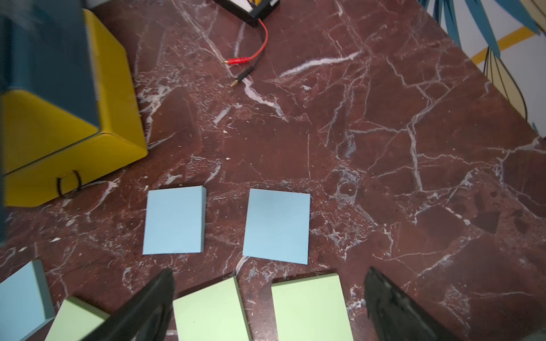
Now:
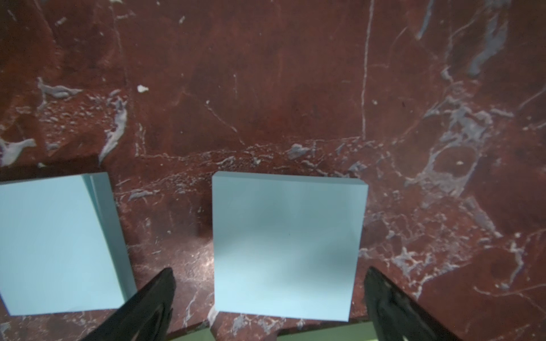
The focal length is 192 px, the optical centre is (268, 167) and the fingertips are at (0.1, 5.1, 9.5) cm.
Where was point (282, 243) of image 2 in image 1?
[275, 218]
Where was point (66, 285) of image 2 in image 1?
[177, 238]
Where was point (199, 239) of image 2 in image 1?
[238, 221]
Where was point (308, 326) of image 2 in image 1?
[289, 277]
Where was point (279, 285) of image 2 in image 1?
[273, 241]
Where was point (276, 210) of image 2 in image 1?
[274, 203]
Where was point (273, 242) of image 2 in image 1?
[272, 217]
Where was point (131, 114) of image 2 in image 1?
[221, 167]
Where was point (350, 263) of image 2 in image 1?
[303, 232]
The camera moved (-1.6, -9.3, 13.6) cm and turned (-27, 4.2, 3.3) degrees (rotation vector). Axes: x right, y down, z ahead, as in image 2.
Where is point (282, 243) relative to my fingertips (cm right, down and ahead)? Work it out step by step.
Match in image 1: (275, 218)
Lens distortion: small
With the camera's turn undone = (275, 218) rotated by (27, -4.2, -3.3) degrees = (261, 126)
Shift in y = 126 - 243 = -117 px
Pixels from centre = 126 - 167 = -41 px
Depth = (focal length × move down - pixels from centre × move ahead) / shift = (192 × (-9.3) - (-41) × 13.6) / (-117) = (-1785.6 - (-557.6)) / (-117) = -1228 / (-117) = 10.5 cm
Right of the camera ≈ 0.8 cm
Down from the camera ≈ 3.9 cm
From the fingertips = (right, down, depth) - fingertips = (0.8, 3.9, 10.5) - (0.1, 5.1, 9.5) = (0.7, -1.2, 1.0) cm
Would closing now pinch that exact spot? maybe
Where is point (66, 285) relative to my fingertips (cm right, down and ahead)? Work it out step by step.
Match in image 1: (177, 238)
Lens distortion: small
With the camera's turn undone = (177, 238) rotated by (27, -4.2, -3.3) degrees = (167, 151)
Shift in y = 151 - 285 = -134 px
Pixels from centre = 151 - 167 = -16 px
Depth = (focal length × move down - pixels from centre × move ahead) / shift = (192 × (-9.3) - (-16) × 13.6) / (-134) = (-1785.6 - (-217.6)) / (-134) = -1568 / (-134) = 11.7 cm
Right of the camera ≈ -12.3 cm
Down from the camera ≈ 6.7 cm
From the fingertips = (right, down, depth) - fingertips = (-12.3, 6.7, 11.7) - (0.1, 5.1, 9.5) = (-12.4, 1.6, 2.2) cm
Would closing now pinch that exact spot? no
